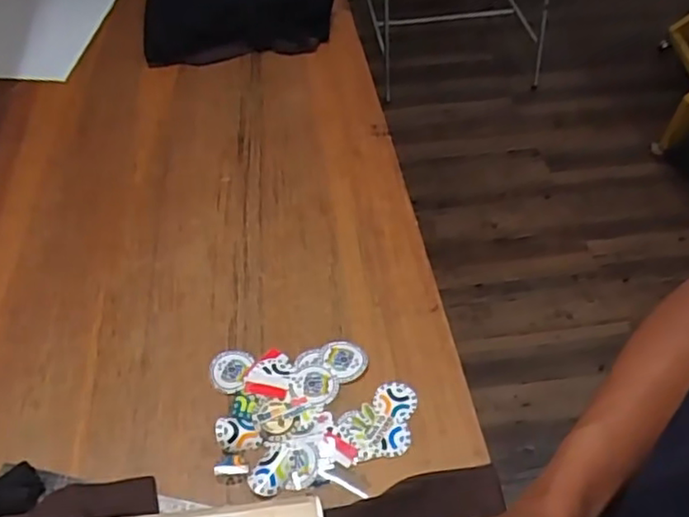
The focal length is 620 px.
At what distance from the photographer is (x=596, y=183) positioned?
216.8 cm

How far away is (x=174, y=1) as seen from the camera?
1186 mm

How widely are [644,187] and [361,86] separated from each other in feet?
4.403

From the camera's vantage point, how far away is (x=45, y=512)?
67.0 cm

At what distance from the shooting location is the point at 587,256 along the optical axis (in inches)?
77.49

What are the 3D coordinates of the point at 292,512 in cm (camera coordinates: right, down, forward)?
(-4.5, 22.1, 54.3)

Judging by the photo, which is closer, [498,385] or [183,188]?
[183,188]

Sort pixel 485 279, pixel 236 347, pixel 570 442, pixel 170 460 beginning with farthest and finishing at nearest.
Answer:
1. pixel 485 279
2. pixel 236 347
3. pixel 170 460
4. pixel 570 442

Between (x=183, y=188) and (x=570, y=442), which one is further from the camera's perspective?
(x=183, y=188)

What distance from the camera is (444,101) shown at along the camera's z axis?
240.2 centimetres

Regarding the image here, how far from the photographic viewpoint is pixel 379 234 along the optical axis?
961mm

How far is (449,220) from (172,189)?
1.196 m

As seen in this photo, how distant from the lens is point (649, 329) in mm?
439

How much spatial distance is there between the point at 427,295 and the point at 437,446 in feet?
0.744

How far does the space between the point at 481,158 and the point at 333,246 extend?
1402 millimetres

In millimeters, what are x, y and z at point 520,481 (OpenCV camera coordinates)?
(415, 528, 1479)

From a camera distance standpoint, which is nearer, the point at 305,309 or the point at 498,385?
the point at 305,309

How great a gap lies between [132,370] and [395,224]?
43.9 cm

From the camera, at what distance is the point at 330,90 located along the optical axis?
47.90 inches

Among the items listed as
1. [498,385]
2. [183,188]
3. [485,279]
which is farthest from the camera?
[485,279]

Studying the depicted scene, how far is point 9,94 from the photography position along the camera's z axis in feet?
3.895

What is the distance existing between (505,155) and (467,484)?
173.7 cm

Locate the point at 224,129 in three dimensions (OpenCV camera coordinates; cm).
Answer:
(-21.4, -22.9, 110.8)
